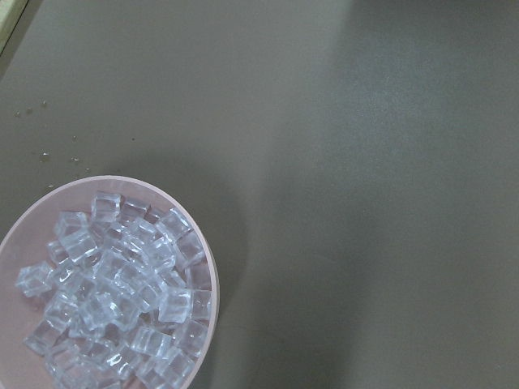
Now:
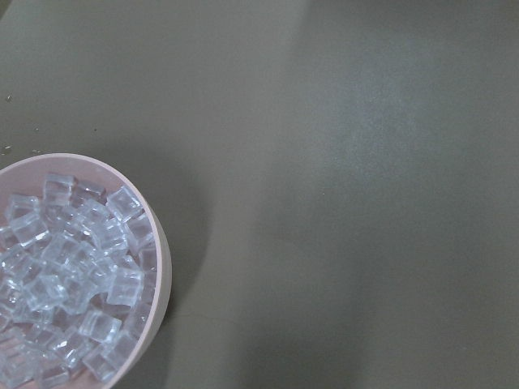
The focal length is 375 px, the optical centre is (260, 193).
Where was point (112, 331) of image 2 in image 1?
[162, 345]
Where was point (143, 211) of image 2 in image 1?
[191, 231]
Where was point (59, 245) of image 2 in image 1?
[109, 262]
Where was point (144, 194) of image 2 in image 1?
[184, 206]
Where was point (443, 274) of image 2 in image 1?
[483, 295]
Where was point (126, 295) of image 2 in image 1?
[176, 313]
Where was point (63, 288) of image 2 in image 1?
[116, 306]
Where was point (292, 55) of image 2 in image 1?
[332, 66]
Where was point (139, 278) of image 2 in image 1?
[188, 296]
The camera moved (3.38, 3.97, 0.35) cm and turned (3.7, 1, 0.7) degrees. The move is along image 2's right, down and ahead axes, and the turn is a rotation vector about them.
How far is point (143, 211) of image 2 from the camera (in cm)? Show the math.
In image 1: (191, 231)
Lens distortion: small
Corrected for the turn = (191, 231) rotated by (-3.7, -1, -0.7) degrees = (184, 257)
Parallax in y = 257 - 211 = 46 px
Pixels from centre = 257 - 193 = 64 px
Depth = (focal length · move down - pixels from centre · move ahead) / parallax = (375 · 3.97 - 64 · 0.35) / 46 = (1488.75 - 22.4) / 46 = 1466.35 / 46 = 31.9 cm
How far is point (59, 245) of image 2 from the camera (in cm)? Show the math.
In image 1: (109, 262)
Lens distortion: small
Corrected for the turn = (109, 262) rotated by (-3.7, -1, -0.7) degrees = (100, 290)
Parallax in y = 290 - 245 = 45 px
Pixels from centre = 290 - 193 = 97 px
Depth = (focal length · move down - pixels from centre · move ahead) / parallax = (375 · 3.97 - 97 · 0.35) / 45 = (1488.75 - 33.95) / 45 = 1454.8 / 45 = 32.3 cm
